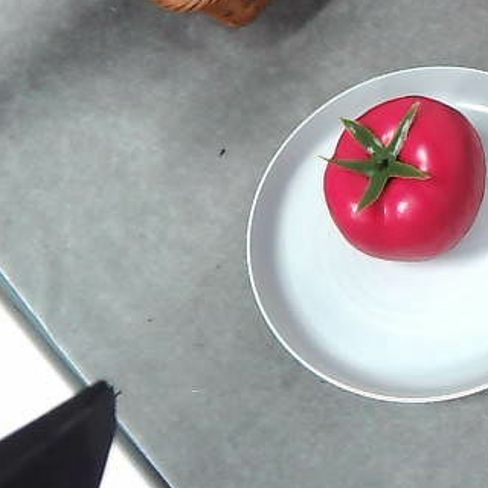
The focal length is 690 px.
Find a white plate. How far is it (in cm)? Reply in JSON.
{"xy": [441, 328], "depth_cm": 34.4}
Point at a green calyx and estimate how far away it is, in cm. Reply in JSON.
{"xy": [383, 165], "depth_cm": 31.4}
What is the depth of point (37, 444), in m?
0.10
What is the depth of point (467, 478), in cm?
31.8
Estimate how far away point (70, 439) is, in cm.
10.3
